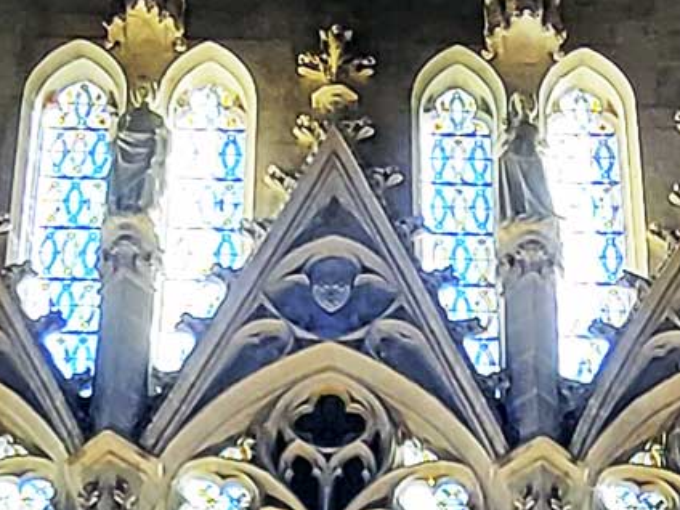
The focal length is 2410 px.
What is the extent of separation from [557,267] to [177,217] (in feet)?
9.83

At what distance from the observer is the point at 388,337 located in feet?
55.9

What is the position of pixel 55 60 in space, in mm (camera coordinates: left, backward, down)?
(2285, -19283, -1564)

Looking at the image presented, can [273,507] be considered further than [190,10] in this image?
No

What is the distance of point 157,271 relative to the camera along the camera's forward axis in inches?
687

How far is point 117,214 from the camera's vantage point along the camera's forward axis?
17.4 meters

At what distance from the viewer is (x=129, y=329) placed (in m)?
17.0

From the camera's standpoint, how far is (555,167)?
18869 millimetres

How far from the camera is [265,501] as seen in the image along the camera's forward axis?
16.5 meters

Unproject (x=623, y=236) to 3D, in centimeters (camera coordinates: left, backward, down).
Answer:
(-217, -1842, -14)

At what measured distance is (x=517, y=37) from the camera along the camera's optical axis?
61.9 feet

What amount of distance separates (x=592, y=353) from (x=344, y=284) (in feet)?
6.26

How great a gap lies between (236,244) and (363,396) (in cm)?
190

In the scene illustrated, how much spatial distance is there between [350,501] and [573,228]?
3244 mm

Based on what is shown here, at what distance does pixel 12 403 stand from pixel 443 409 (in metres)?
3.00

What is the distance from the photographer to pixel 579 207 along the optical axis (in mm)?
18623

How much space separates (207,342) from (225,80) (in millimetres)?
3100

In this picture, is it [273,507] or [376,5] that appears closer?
[273,507]

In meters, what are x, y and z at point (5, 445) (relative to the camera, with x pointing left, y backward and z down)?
(2.34, -16.82, 1.33)

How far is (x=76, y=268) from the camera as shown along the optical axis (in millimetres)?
18033
